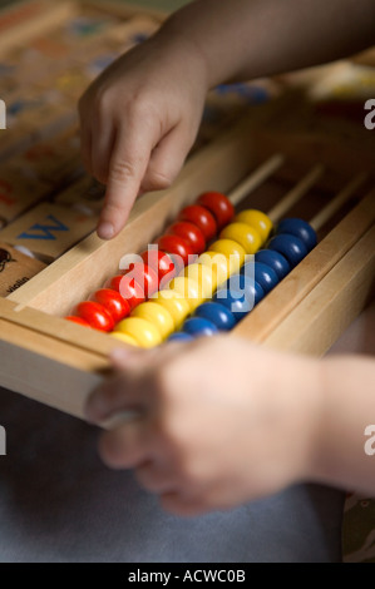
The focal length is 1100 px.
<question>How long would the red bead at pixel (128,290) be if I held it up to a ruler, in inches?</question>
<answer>0.6</answer>
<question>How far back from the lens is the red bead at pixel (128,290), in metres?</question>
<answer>0.416</answer>
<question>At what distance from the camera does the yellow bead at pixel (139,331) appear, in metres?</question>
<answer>0.390</answer>
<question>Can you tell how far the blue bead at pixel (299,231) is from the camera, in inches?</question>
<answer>17.3</answer>
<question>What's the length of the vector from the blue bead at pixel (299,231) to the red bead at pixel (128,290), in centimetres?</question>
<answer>7.5</answer>
